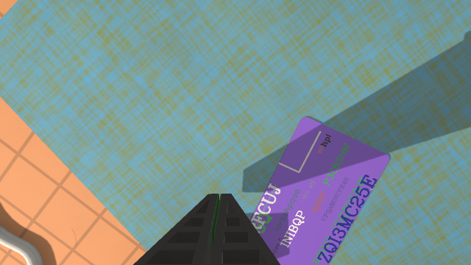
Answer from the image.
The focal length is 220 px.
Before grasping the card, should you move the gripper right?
yes
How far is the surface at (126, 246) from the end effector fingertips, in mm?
about 70 mm
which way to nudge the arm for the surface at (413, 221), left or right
right
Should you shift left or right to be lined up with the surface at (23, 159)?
left
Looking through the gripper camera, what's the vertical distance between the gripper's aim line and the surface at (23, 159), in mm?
up 19 mm
